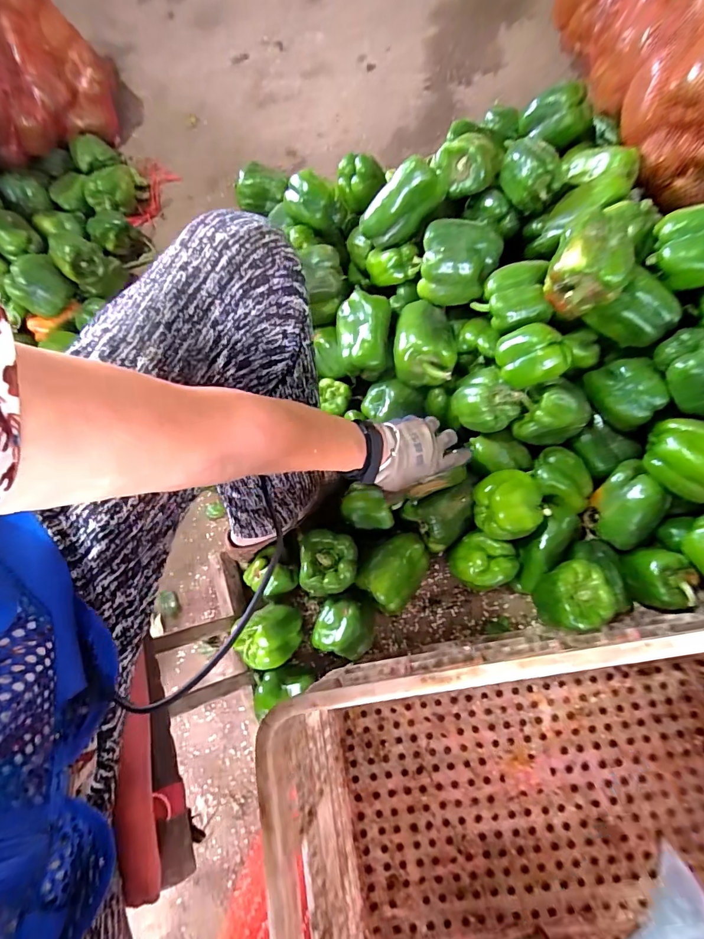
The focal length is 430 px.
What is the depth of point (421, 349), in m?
0.60
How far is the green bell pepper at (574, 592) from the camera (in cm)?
53.8
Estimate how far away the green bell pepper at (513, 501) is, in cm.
57.7
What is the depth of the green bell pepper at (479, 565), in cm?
62.3
